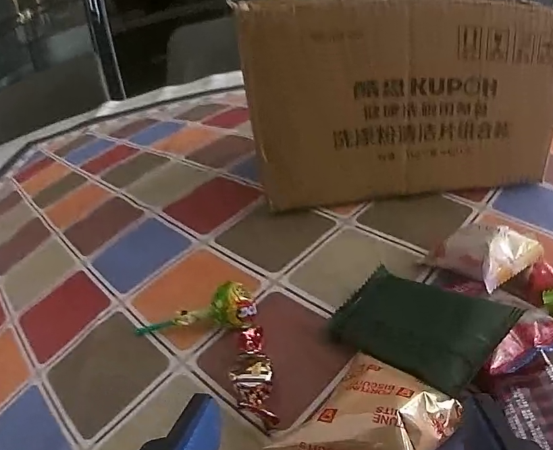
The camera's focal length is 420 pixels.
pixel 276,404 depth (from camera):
18.4 centimeters.
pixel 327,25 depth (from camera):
22.9 centimeters.
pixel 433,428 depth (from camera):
13.3 centimeters.
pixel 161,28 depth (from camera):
306.5 centimeters.
